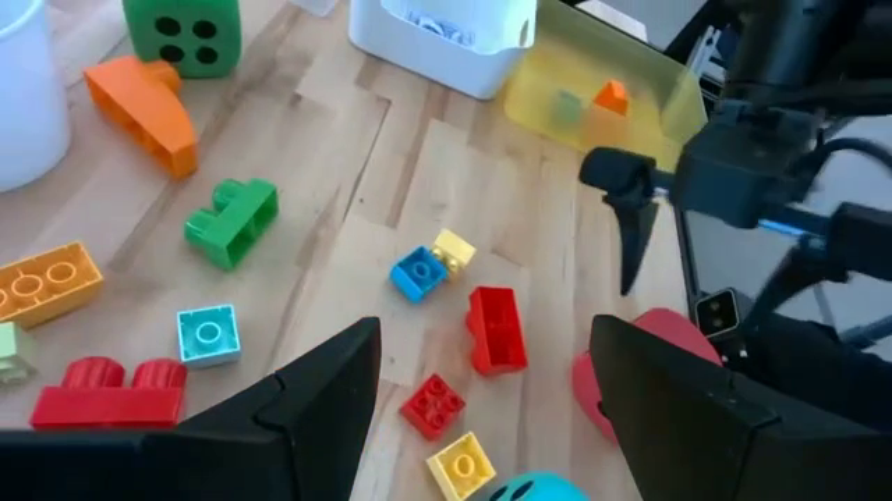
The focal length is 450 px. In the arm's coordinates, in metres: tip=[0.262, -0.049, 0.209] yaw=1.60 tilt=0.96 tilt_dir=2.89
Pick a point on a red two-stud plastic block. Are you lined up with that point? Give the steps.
Red two-stud plastic block: pixel (91, 402)
Where the gripper would land if lowered vertically: (340, 457)
Offset right in the picture ≈ -0.135 m
Offset up in the picture ≈ 0.016 m
Picture right, in the arm's axes = (cos(yaw), sin(yaw)) = (cos(1.60), sin(1.60)) = (-0.029, 1.000)
Picture up, in the arm's axes = (-sin(yaw), cos(yaw)) = (-1.000, -0.029)
Move = offset right × picture right + offset up × picture up = -0.135 × (-0.029, 1.000) + 0.016 × (-1.000, -0.029) = (-0.012, -0.135) m
Target = tip + move = (0.262, -0.049) + (-0.012, -0.135) = (0.250, -0.184) m
Length of the move = √((-0.012)² + (-0.135)²) = 0.136 m
Lined up (within 0.02 m)? 0.136 ≥ 0.02, so no
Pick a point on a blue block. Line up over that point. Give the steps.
Blue block: pixel (209, 327)
Where the gripper would land if lowered vertically: (340, 457)
Offset right in the picture ≈ -0.092 m
Offset up in the picture ≈ 0.068 m
Picture right, in the arm's axes = (cos(yaw), sin(yaw)) = (cos(1.60), sin(1.60)) = (-0.029, 1.000)
Picture up, in the arm's axes = (-sin(yaw), cos(yaw)) = (-1.000, -0.029)
Move = offset right × picture right + offset up × picture up = -0.092 × (-0.029, 1.000) + 0.068 × (-1.000, -0.029) = (-0.065, -0.094) m
Target = tip + move = (0.262, -0.049) + (-0.065, -0.094) = (0.197, -0.143) m
Length of the move = √((-0.065)² + (-0.094)²) = 0.114 m
Lined up to begin with (within 0.02 m)? 0.114 ≥ 0.02, so no
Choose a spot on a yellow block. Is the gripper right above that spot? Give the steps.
Yellow block: pixel (460, 465)
Where the gripper would land if lowered vertically: (340, 457)
Offset right in the picture ≈ 0.078 m
Offset up in the picture ≈ -0.003 m
Picture right, in the arm's axes = (cos(yaw), sin(yaw)) = (cos(1.60), sin(1.60)) = (-0.029, 1.000)
Picture up, in the arm's axes = (-sin(yaw), cos(yaw)) = (-1.000, -0.029)
Move = offset right × picture right + offset up × picture up = 0.078 × (-0.029, 1.000) + (-0.003) × (-1.000, -0.029) = (0.001, 0.078) m
Target = tip + move = (0.262, -0.049) + (0.001, 0.078) = (0.263, 0.029) m
Length of the move = √(0.001² + 0.078²) = 0.078 m
Lined up (within 0.02 m)? 0.078 ≥ 0.02, so no
